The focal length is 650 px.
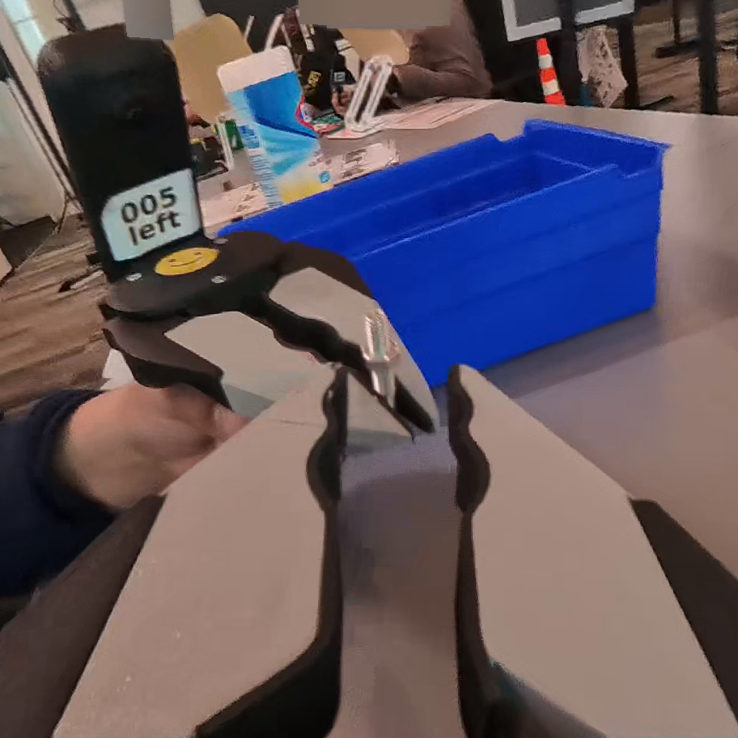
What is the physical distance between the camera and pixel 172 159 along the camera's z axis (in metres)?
0.266

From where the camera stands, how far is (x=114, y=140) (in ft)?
0.812

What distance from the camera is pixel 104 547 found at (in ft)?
0.281

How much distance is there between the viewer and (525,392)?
0.390 metres

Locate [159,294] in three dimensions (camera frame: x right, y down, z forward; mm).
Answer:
(-78, -25, 253)

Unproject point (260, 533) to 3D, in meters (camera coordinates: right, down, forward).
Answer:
(-0.014, 0.023, 0.087)

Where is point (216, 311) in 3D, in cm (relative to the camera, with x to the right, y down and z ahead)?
(-5.7, -2.0, 25.3)

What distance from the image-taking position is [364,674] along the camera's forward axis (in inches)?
9.61

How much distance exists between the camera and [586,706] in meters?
0.062

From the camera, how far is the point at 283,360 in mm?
205

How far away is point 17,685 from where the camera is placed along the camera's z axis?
6.7cm

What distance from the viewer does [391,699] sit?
23.1 cm
